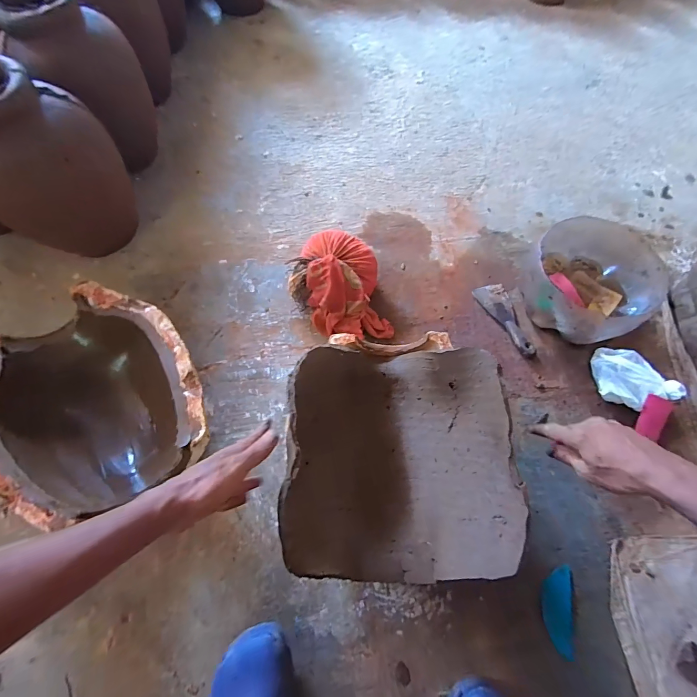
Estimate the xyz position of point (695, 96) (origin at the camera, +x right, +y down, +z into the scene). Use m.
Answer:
(1.056, -0.763, 1.114)

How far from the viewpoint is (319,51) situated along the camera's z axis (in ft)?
3.880

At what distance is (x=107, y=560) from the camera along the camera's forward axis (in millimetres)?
287

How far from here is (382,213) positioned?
0.893 m

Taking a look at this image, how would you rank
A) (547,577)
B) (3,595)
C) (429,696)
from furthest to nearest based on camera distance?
(547,577)
(429,696)
(3,595)

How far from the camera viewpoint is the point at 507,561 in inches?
16.40

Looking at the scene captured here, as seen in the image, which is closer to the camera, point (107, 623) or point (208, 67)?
point (107, 623)

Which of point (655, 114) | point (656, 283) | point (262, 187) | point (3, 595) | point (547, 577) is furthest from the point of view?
point (655, 114)

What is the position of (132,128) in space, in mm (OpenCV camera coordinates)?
(-483, -492, 858)

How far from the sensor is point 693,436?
649mm

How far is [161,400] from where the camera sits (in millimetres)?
655

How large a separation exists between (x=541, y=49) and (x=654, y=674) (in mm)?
1593

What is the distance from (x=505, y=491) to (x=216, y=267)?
0.706 m

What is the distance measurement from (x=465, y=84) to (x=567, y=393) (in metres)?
0.979

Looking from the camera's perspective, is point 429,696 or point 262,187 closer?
point 429,696

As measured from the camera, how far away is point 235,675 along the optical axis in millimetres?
453

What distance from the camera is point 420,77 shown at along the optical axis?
3.735 feet

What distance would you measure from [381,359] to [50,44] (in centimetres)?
81.9

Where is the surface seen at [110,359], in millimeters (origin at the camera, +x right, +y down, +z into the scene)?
(-415, 20, 653)

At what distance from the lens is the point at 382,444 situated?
56.8 centimetres

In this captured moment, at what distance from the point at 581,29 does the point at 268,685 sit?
1.875m

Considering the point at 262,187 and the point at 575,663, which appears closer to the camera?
the point at 575,663

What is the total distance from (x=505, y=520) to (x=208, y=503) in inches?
13.70
